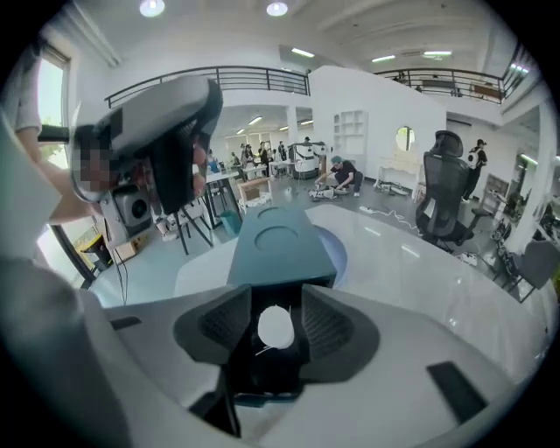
Input: Estimate the distance between the camera and the teal lid at x=282, y=246. (Unit: feet) Tell me briefly.
Output: Somewhere near 0.7ft.
Input: Say whether the spot at pixel x=381, y=192 sits closer to the lens than the spot at pixel x=343, y=148 does.
Output: Yes.
Input: For the spot at pixel x=245, y=112 and the spot at pixel x=339, y=111, whose distance to the camera is larger? Answer in a sentence.
Output: It would be the spot at pixel x=245, y=112.
